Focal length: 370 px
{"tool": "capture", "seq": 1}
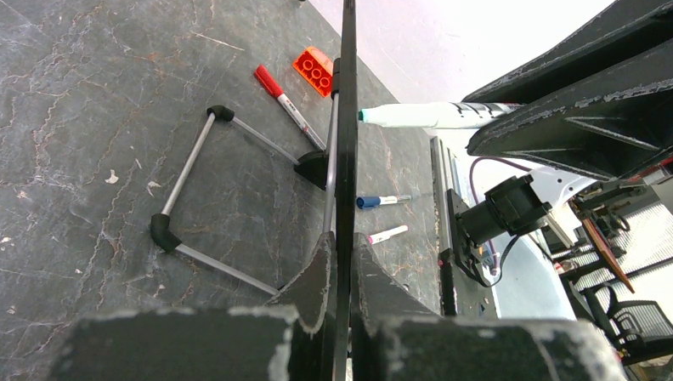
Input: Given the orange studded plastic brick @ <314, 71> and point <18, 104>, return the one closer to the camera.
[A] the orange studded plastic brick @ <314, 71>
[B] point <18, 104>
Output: B
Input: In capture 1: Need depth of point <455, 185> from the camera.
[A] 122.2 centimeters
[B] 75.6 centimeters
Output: B
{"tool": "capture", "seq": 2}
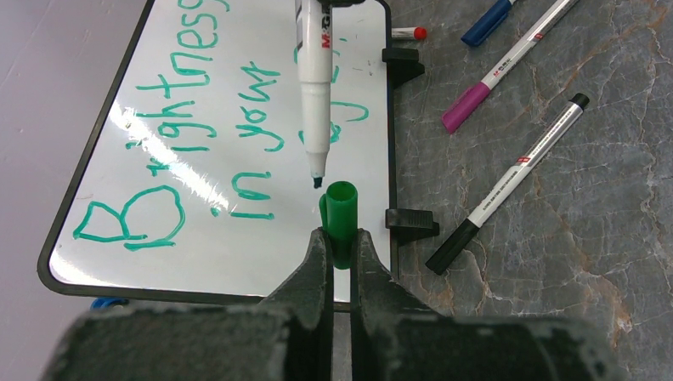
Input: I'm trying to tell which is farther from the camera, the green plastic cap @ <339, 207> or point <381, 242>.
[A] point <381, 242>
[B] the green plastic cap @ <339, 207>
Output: A
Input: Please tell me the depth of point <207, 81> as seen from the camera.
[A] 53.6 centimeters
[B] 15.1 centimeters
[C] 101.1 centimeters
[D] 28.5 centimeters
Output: D
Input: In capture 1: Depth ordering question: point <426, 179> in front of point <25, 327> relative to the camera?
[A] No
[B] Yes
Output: A
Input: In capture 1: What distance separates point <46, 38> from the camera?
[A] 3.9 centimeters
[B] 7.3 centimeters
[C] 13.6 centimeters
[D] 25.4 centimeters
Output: D
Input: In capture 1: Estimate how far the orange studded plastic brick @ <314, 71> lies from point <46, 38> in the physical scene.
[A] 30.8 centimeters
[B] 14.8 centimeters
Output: A
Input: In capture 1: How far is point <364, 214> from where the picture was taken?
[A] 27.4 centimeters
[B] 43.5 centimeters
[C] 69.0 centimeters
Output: B
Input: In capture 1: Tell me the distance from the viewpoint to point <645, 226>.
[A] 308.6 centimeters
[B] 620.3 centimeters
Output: A
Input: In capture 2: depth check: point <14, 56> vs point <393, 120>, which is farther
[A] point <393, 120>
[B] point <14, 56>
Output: B
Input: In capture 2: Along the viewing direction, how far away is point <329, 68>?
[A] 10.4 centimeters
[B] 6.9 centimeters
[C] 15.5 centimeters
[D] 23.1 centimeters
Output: A
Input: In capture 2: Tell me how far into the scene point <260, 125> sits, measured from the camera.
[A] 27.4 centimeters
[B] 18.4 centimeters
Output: A
